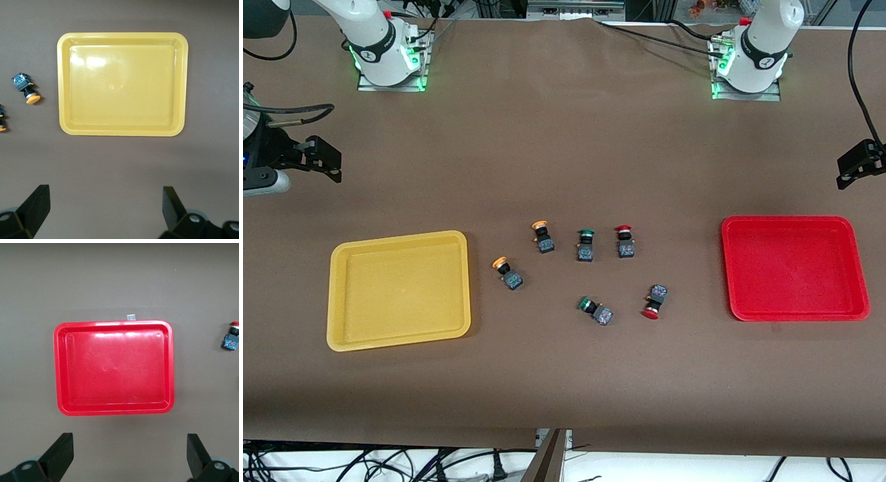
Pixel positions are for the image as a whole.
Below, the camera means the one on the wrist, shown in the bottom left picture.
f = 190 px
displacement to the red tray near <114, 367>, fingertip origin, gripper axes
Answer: Left by 7.5 cm, up by 1.8 cm and forward by 40.7 cm
